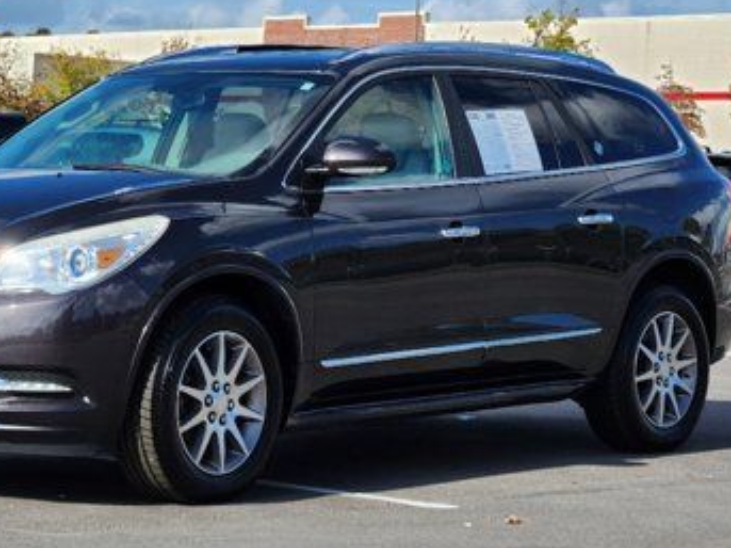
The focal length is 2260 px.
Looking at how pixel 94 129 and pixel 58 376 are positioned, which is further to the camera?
pixel 94 129

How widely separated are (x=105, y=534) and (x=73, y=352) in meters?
0.72

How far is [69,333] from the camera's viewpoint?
8387 millimetres

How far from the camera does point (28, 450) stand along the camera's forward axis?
8509 mm

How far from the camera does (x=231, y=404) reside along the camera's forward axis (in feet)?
29.2

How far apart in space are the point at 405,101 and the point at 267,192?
1.14m

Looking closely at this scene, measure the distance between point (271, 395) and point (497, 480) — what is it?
1364mm

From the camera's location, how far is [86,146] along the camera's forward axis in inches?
386

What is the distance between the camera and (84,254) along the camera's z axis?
8.50 m

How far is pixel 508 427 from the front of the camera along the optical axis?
12.0 metres

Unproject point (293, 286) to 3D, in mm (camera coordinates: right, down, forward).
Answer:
(-292, 52, 9116)

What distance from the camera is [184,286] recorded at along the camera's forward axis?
868 centimetres

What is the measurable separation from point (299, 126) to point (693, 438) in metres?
3.37

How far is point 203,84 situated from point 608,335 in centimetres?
237

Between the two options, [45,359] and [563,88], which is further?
[563,88]

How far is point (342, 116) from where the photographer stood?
964cm

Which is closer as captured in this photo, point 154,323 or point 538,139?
point 154,323

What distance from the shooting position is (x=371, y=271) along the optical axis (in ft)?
31.1

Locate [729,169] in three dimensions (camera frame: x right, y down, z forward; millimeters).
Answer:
(6170, -1773, 38737)

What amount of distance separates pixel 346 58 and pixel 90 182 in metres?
1.48

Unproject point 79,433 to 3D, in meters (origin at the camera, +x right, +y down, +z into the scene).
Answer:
(-1.07, 0.60, 8.46)
